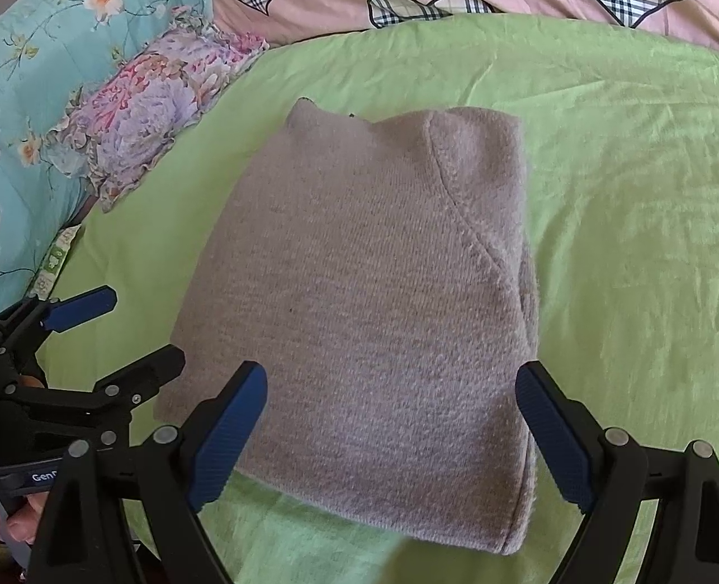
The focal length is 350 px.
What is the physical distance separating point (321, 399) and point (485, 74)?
36.0 cm

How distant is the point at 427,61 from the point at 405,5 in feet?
0.487

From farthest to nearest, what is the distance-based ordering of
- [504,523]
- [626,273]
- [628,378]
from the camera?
[626,273] → [628,378] → [504,523]

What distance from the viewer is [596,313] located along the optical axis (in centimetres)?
17.2

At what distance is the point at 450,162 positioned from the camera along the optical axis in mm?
212

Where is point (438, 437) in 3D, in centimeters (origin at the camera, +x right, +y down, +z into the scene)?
(3.5, 6.8, 14.7)

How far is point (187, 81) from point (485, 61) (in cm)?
54.2

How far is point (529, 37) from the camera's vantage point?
0.992 feet

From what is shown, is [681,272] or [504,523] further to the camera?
[681,272]

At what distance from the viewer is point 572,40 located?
275mm

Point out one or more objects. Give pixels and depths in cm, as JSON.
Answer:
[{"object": "green sheet", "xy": [673, 238], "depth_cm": 16.3}]

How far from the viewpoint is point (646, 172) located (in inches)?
7.80

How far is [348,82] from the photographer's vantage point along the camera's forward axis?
0.385m

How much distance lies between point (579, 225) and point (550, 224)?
0.023 metres

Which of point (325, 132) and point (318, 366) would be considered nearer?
point (318, 366)

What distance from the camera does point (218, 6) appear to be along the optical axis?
0.500 metres

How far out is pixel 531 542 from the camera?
0.382 ft

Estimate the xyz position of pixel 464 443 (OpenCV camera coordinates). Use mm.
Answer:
(47, 71, 143)
